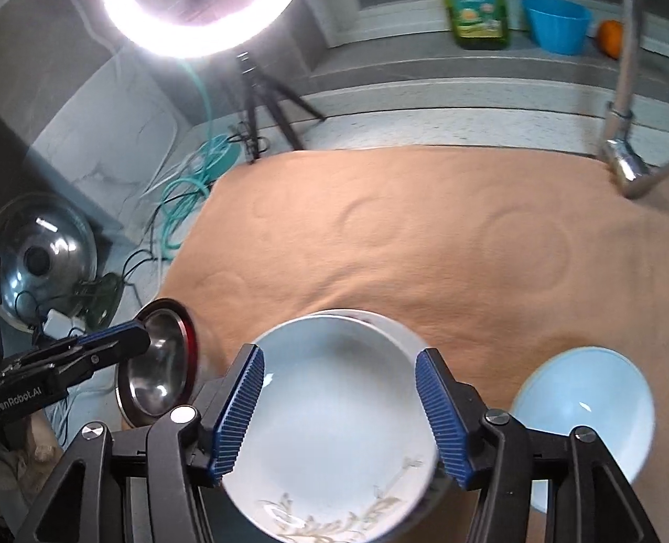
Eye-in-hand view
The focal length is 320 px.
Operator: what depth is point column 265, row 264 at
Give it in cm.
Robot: The estimated depth of point column 265, row 264 from the camera is 36.4 centimetres.
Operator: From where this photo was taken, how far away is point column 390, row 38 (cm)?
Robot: The estimated depth of point column 390, row 38 from the camera is 45.2 centimetres.
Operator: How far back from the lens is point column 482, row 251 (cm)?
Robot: From where the picture was taken, point column 482, row 251 is about 27.2 centimetres away.
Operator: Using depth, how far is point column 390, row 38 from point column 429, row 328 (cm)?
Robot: Going straight from point column 390, row 38 to point column 429, row 328 covers 49.5 centimetres.
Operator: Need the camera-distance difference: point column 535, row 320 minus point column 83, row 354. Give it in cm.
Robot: From the camera, point column 535, row 320 is more distant than point column 83, row 354 by 8.6 centimetres.
